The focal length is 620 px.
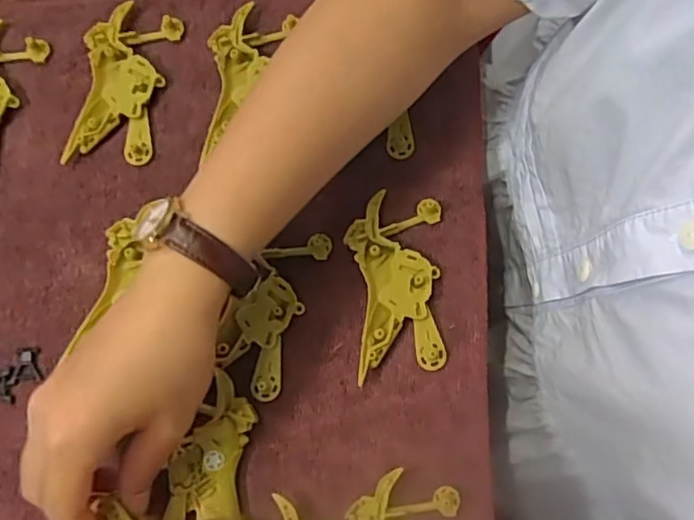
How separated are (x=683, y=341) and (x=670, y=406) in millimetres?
31

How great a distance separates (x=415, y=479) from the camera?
12.87 inches

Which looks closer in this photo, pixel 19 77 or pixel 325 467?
pixel 325 467

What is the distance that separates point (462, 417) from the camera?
0.332 meters

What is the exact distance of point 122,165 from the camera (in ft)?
1.270

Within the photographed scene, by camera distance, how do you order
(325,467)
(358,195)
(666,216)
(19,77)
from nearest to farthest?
(666,216) → (325,467) → (358,195) → (19,77)

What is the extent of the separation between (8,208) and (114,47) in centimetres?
11.7

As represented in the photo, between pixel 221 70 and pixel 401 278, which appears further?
pixel 221 70

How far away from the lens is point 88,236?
38.0 centimetres

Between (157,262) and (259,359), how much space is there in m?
0.090

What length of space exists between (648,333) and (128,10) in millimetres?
354

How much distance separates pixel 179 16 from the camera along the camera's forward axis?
408 mm

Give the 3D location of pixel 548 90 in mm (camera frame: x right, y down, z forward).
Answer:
(101, -84, 305)

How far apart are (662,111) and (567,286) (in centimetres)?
12.3

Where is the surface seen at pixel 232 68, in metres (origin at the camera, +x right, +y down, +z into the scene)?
(-0.068, -0.117, 0.392)

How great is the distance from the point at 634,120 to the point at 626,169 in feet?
0.065

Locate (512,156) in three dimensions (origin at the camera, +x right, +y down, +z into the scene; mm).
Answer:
(101, -63, 372)

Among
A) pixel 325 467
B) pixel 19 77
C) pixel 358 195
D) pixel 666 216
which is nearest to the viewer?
pixel 666 216

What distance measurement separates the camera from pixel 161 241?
279mm

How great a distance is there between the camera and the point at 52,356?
14.33 inches

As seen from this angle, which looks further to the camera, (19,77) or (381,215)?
(19,77)

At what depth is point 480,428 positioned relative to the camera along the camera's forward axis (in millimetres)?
329

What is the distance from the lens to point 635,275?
24.3 cm
